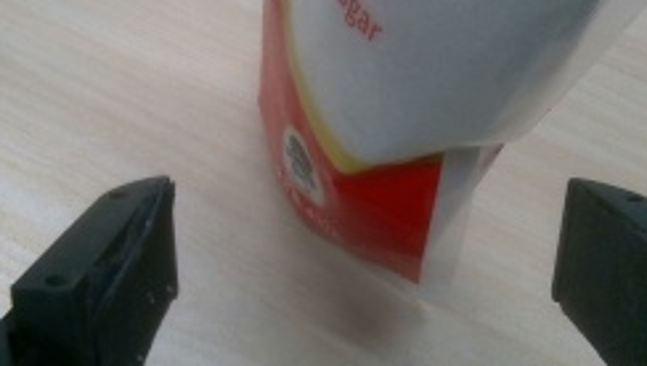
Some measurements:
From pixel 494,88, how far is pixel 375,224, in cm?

5.0

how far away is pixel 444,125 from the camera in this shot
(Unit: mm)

108

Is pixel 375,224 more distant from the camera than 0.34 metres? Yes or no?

No.

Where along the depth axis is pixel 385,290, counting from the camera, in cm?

17.1

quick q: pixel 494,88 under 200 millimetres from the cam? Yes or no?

Yes.

